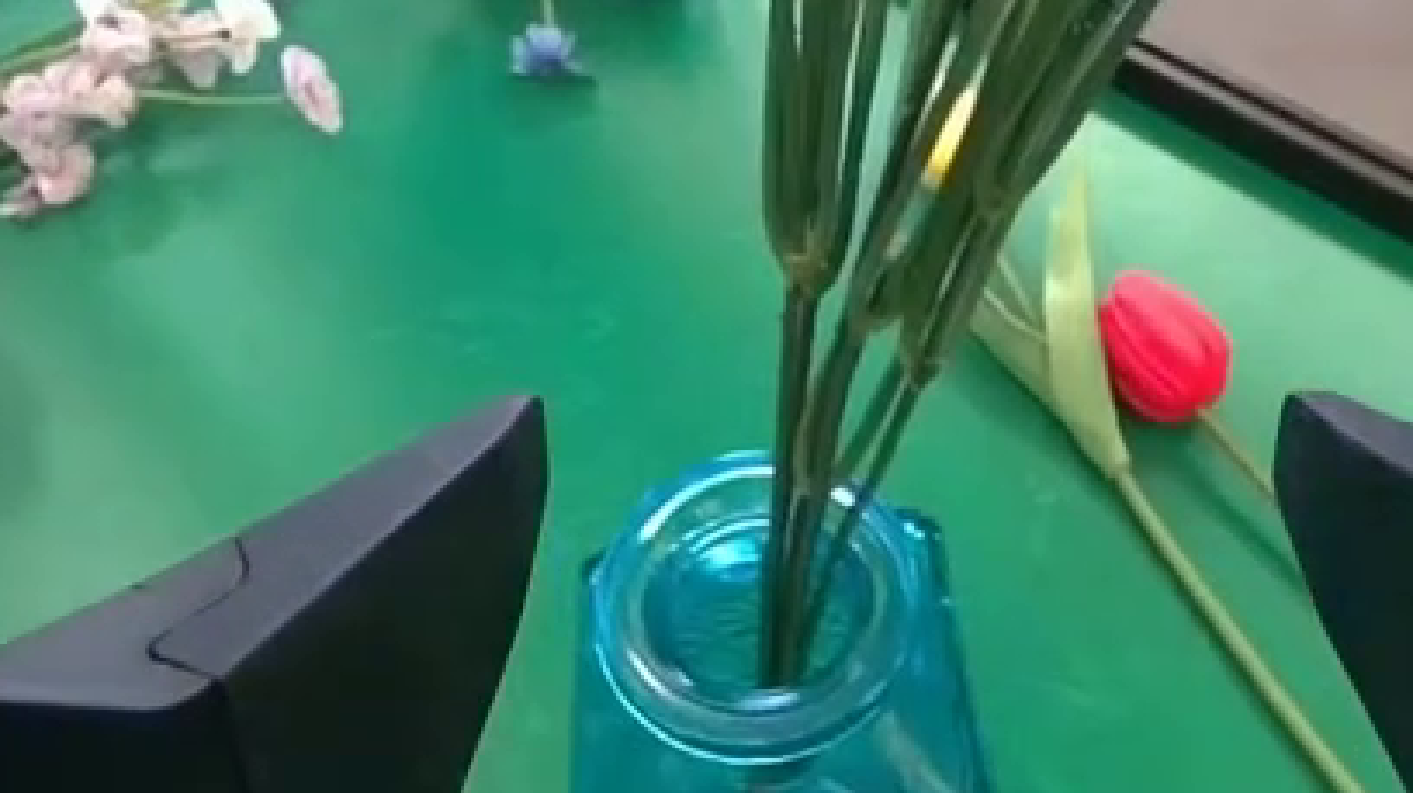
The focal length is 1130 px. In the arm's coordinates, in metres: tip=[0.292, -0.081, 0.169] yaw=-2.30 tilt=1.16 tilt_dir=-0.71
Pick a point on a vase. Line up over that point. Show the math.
Vase: at (763, 663)
Spot straight below the gripper: (931, 782)
Gap right in the image: about -0.024 m
Gap up in the image: about 0.010 m
Image right, in the arm's axes = (cos(yaw), sin(yaw)) = (cos(-2.30), sin(-2.30)) = (-0.666, -0.746)
Image up, in the arm's axes = (-sin(yaw), cos(yaw)) = (0.746, -0.666)
Move = gap right * image right + gap up * image up = -0.024 * (-0.666, -0.746) + 0.010 * (0.746, -0.666) = (0.023, 0.011) m
Goal = tip + move = (0.292, -0.081) + (0.023, 0.011) = (0.315, -0.070) m
Length of the move = sqrt(0.023^2 + 0.011^2) = 0.025 m
Already lined up (within 0.02 m)? 0.025 >= 0.02, so no
